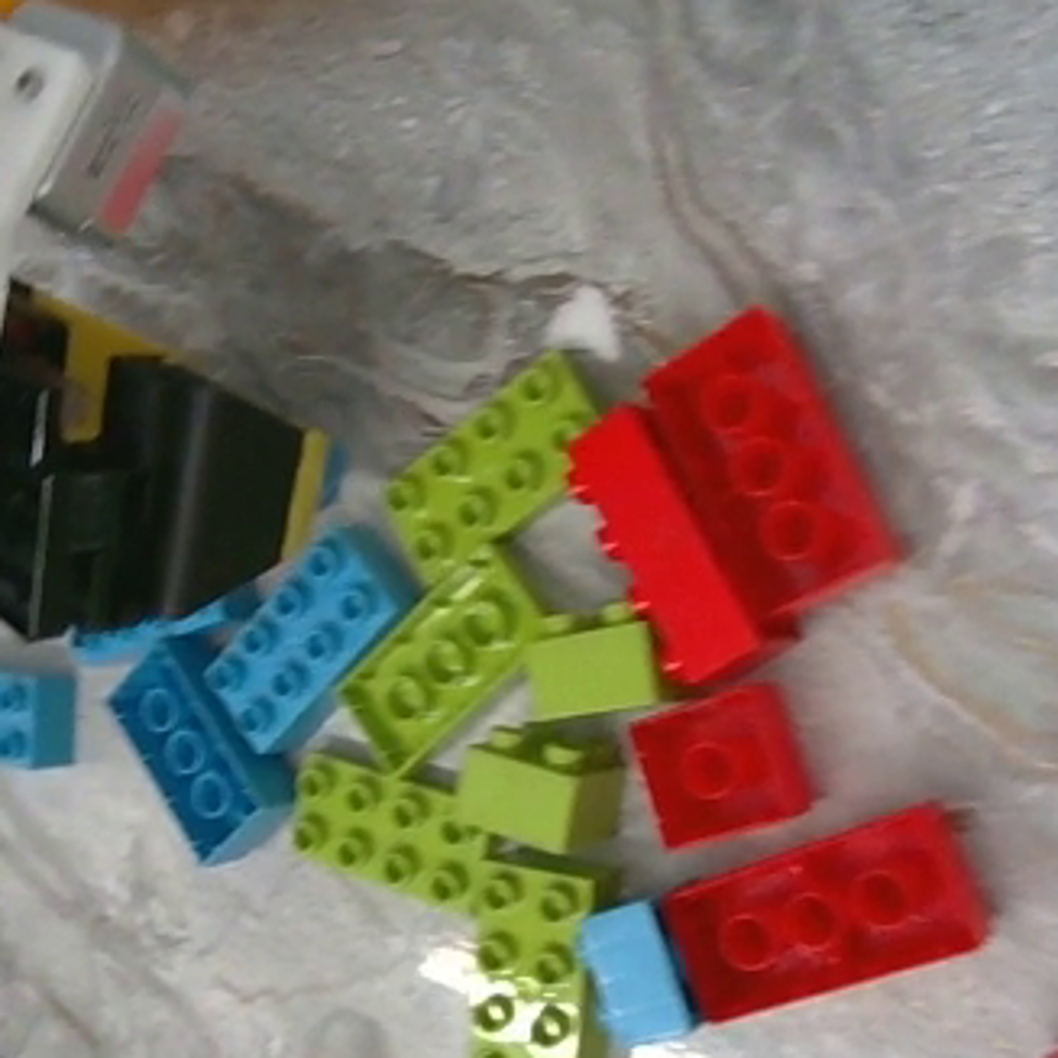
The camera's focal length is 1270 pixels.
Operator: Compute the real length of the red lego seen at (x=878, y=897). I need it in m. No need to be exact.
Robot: Around 0.07m long.
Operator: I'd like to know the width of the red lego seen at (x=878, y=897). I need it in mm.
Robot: Something like 32mm.
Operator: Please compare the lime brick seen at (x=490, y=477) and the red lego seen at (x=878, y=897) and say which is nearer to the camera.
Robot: The red lego is closer.
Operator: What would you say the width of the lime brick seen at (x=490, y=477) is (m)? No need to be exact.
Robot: 0.03m or so.
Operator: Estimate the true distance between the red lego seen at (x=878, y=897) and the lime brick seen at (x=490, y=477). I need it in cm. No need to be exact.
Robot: The distance is about 14cm.
